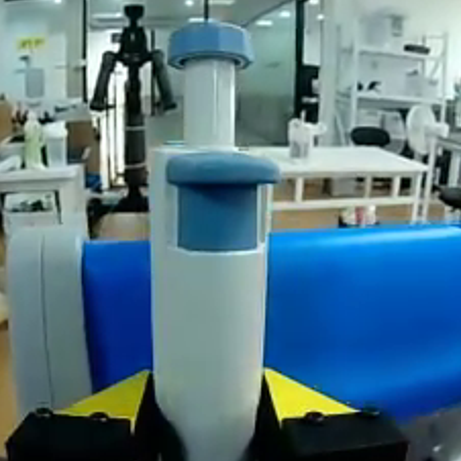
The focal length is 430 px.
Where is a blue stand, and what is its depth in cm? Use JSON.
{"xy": [429, 302], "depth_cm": 12.6}
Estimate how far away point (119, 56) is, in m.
2.792
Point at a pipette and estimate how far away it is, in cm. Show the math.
Position in the image: (209, 317)
Opposite edges: (153, 339), (263, 348)
Size in pixels = sqrt((263 - 153)**2 + (348 - 339)**2) = 110 px
Physical size ~ 2.3 cm
Depth = focal length * physical size / size in pixels = 430 * 2.3 / 110 = 9.0 cm
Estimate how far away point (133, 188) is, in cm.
312.3
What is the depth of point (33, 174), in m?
1.520
